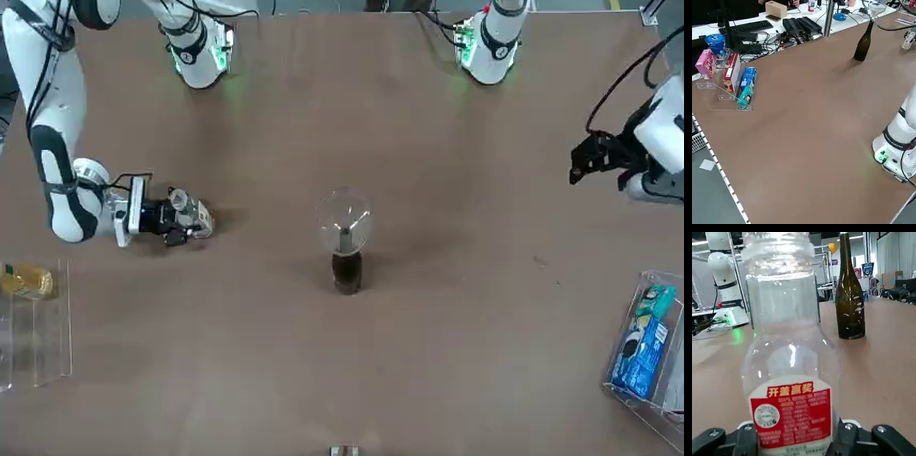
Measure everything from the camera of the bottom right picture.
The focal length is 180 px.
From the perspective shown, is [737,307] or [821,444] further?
[737,307]

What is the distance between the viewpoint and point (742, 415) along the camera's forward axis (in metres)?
0.281

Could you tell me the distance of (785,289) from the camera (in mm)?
101

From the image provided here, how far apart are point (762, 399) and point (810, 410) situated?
25 millimetres

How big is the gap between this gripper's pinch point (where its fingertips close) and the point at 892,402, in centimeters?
16.5

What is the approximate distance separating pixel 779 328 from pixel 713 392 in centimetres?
32.6

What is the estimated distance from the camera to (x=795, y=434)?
9.5 centimetres

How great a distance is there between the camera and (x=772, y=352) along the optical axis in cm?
10.1

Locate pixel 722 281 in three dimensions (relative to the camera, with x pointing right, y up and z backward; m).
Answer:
(-0.435, 0.339, -0.990)

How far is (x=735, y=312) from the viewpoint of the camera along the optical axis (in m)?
1.042

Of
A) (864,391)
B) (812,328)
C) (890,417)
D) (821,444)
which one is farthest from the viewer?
(864,391)

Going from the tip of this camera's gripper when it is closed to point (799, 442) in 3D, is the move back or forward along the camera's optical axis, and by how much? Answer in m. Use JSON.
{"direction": "back", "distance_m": 0.059}

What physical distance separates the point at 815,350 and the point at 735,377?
0.356m

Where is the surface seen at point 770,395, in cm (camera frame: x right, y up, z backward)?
(-1.7, -2.6, -9.1)

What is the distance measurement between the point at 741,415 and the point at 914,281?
1.488 m

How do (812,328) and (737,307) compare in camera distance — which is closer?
(812,328)

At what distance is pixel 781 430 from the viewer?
9.4 centimetres

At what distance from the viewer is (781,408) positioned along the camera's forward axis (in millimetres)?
93

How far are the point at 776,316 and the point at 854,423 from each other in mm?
79

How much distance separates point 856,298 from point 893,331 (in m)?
0.165

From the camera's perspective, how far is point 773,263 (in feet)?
0.323

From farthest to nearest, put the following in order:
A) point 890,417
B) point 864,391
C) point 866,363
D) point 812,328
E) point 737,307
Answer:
point 737,307, point 866,363, point 864,391, point 890,417, point 812,328

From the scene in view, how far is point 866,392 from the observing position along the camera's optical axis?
11.24 inches

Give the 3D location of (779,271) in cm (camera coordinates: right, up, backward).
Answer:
(-1.4, 4.0, -9.9)

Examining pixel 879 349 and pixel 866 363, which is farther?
pixel 879 349

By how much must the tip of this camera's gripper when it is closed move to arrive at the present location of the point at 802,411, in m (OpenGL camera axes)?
(0.001, 0.020, 0.062)

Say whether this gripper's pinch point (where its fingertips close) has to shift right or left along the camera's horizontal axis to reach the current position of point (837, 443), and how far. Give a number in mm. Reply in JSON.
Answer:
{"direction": "right", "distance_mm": 20}
